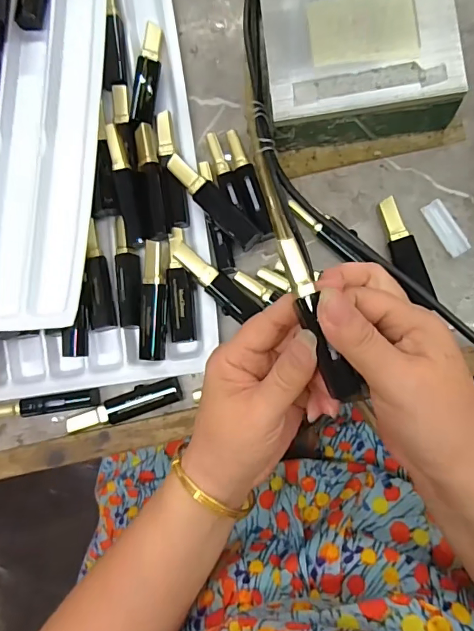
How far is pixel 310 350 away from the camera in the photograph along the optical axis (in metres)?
0.23

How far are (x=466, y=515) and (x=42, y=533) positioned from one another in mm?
644

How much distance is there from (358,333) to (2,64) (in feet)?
1.02

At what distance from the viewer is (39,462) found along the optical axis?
1.037 ft

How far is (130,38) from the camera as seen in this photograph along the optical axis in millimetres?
357

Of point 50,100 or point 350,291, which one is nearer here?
point 350,291

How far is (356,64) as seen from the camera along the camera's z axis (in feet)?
0.96

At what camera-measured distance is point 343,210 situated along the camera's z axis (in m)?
0.33

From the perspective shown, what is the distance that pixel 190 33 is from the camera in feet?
1.19

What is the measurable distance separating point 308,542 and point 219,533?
0.237ft

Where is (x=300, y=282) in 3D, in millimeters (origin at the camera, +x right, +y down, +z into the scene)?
(32, -16, 229)

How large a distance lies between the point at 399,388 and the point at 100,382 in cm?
21.1

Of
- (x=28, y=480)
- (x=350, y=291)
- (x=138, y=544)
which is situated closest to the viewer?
(x=350, y=291)

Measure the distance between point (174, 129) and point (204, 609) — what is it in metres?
0.34

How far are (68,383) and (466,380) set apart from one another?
0.852 feet

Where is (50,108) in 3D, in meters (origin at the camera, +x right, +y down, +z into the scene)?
(-0.131, -0.146, 0.321)

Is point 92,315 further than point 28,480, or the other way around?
point 28,480

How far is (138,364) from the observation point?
330 millimetres

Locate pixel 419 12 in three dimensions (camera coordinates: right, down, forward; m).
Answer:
(0.116, -0.192, 0.289)

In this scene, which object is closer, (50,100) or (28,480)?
(50,100)

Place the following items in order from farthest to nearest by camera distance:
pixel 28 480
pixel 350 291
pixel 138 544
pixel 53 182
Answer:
1. pixel 28 480
2. pixel 53 182
3. pixel 138 544
4. pixel 350 291

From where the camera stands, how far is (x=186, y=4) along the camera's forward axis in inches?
14.32

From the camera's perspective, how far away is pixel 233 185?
1.073 ft
